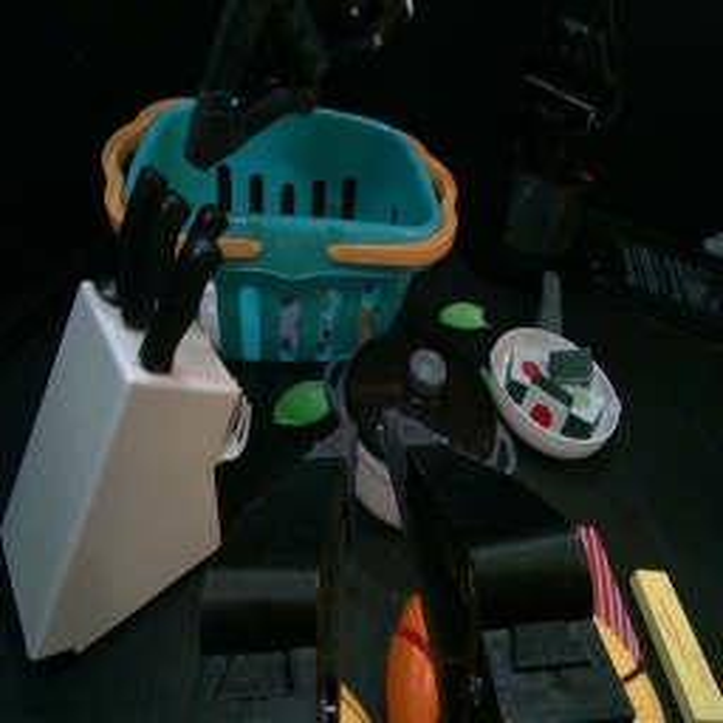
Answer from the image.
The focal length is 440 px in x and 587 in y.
The z-distance from the camera to the point at (295, 611) is 2.7 inches.
The z-distance from the camera to the point at (408, 252) is 14.6 inches.
The z-distance from the camera to the point at (362, 134) is 20.1 inches.
The z-distance from the camera to the point at (139, 687) is 10.5 inches.
